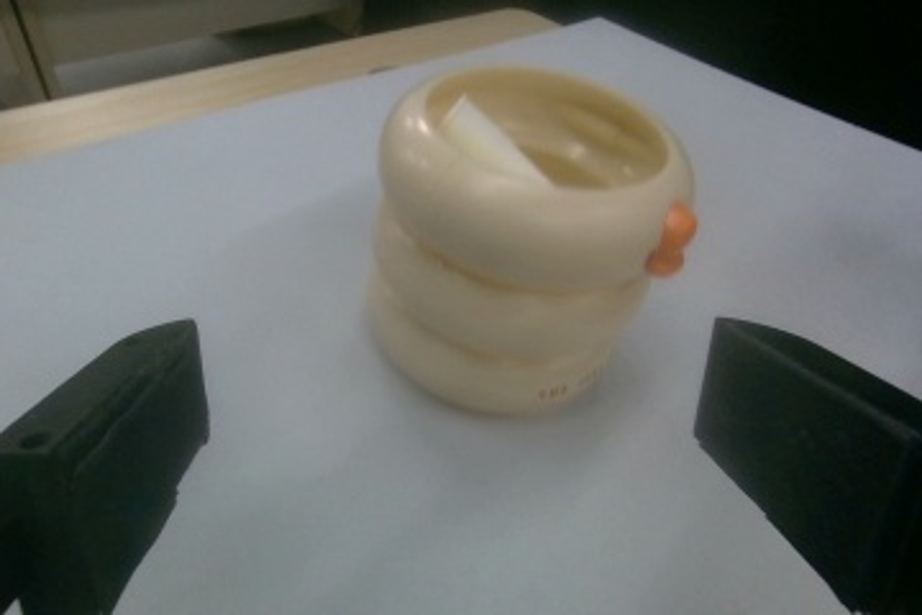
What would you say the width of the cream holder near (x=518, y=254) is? 9.3 cm.
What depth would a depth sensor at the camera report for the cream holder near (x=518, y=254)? 15.4 cm.
